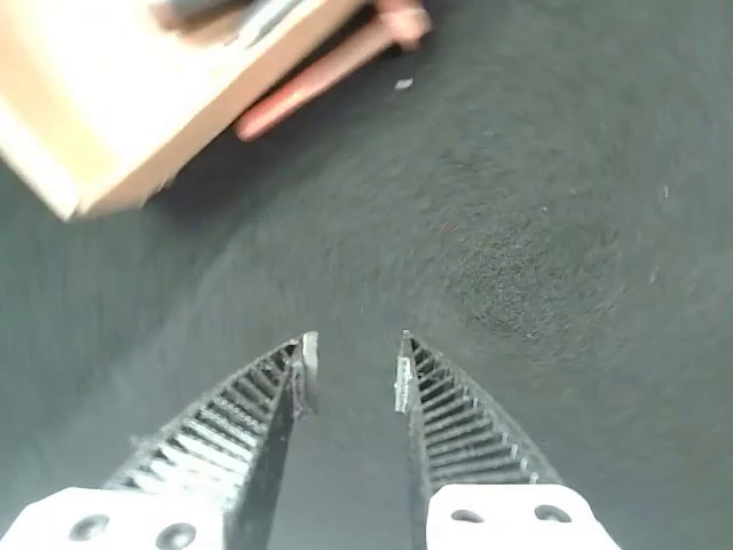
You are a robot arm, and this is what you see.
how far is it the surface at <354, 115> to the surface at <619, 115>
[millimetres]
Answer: Around 95 millimetres.
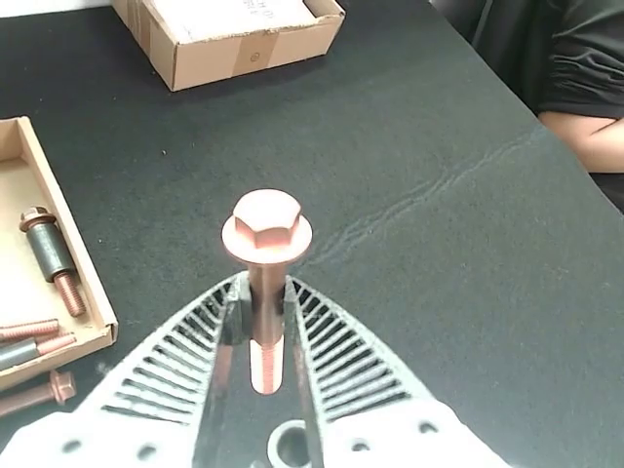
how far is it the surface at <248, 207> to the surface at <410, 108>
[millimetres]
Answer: Around 523 millimetres.
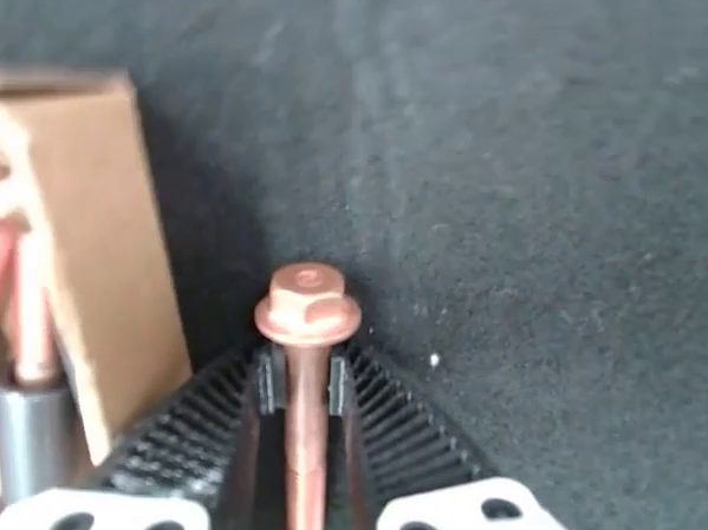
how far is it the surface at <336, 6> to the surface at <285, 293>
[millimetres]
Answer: Around 60 millimetres.
